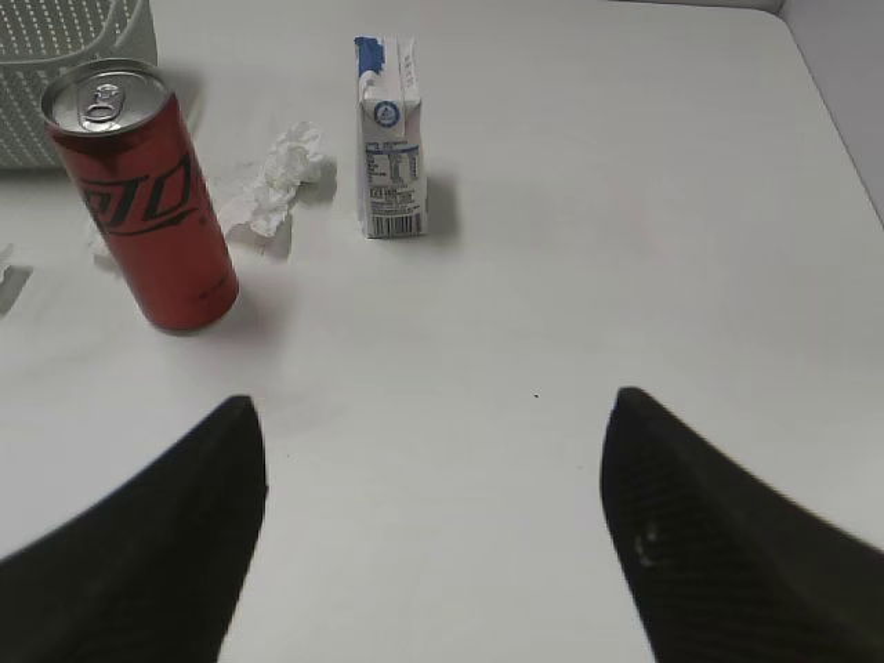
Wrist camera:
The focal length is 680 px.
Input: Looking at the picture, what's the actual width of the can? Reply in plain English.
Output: It measures about 2.1 inches.
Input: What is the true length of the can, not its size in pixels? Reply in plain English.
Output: Approximately 5.6 inches.
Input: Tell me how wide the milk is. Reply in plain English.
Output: 1.3 inches wide.
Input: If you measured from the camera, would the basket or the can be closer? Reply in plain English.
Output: That would be the can.
